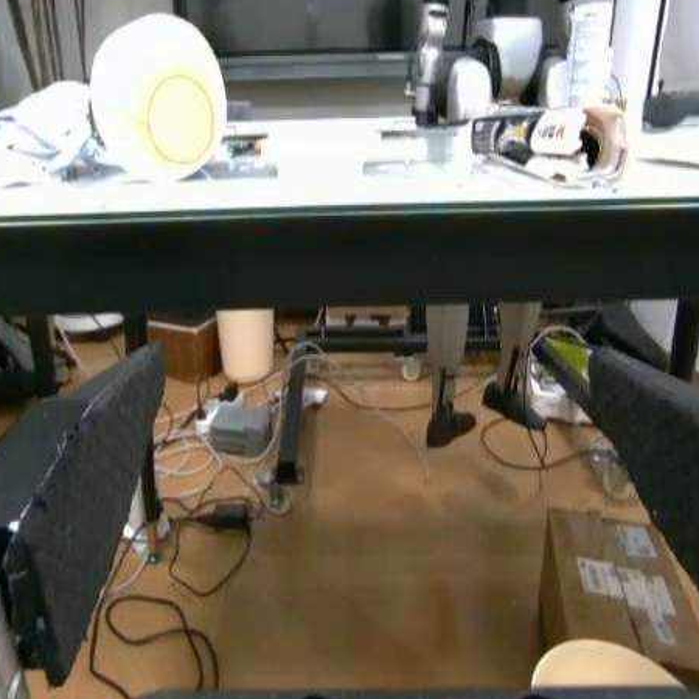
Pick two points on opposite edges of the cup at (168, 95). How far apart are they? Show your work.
Actual size ≈ 9.3 cm
Edge pixels: (89, 95), (226, 95)
Size in the image = 226 - 89 = 137 px
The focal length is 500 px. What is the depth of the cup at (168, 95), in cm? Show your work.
Distance = focal length × actual size / size in the image = 500 × 9.3 / 137 = 33.9 cm
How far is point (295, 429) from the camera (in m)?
1.45
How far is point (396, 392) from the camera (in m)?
1.98
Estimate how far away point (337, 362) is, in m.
2.19
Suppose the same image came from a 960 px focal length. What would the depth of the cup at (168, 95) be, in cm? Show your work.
Distance = focal length × actual size / size in the image = 960 × 9.3 / 137 = 65.2 cm
